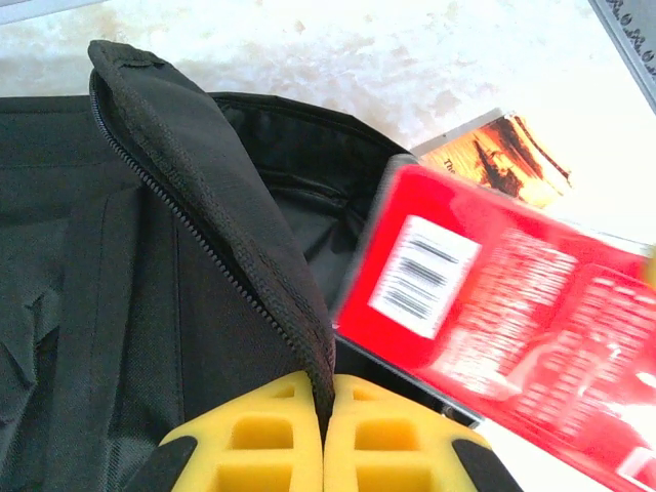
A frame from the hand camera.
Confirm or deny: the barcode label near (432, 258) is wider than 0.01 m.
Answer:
Yes
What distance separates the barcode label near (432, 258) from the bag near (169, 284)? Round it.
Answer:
0.21 m
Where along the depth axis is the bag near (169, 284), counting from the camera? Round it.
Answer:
0.30 m
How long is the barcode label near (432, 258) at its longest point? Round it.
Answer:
0.04 m
